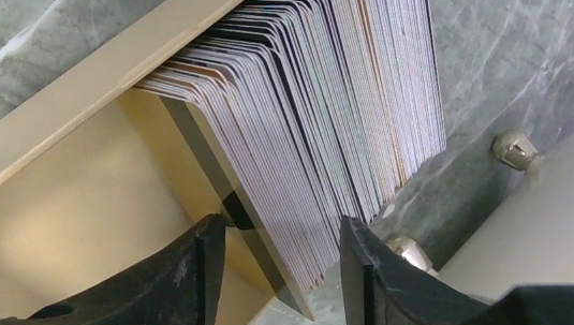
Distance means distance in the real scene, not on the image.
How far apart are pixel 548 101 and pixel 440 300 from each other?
1.174 feet

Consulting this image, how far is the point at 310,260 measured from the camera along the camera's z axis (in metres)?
0.156

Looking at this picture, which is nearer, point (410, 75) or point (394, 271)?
point (394, 271)

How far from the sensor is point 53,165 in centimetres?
14.9

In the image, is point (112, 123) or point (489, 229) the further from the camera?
point (489, 229)

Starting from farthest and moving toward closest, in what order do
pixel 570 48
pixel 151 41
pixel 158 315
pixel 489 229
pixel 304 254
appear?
1. pixel 570 48
2. pixel 489 229
3. pixel 304 254
4. pixel 151 41
5. pixel 158 315

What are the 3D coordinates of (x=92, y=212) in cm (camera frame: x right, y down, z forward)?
(-6.7, 1.8, 16.2)

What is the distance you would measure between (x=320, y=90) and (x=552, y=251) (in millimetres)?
161

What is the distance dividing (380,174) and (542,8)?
238mm

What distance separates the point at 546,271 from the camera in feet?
0.688

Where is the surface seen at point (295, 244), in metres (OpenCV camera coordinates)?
(0.003, 0.026, 0.149)

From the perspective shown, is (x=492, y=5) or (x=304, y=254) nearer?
(x=304, y=254)

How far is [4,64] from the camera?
0.451 feet

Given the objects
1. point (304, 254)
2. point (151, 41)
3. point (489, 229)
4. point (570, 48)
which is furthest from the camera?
point (570, 48)

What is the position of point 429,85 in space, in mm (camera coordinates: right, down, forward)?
(52, -28, 166)

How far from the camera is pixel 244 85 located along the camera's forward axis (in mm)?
120

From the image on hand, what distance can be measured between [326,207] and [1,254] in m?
0.104

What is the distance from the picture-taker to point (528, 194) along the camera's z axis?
28.3 cm

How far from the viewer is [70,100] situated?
12.0 cm

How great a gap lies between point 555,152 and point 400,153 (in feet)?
0.642

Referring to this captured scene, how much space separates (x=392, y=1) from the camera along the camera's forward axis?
142mm

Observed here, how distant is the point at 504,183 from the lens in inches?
14.46

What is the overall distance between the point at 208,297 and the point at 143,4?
98mm
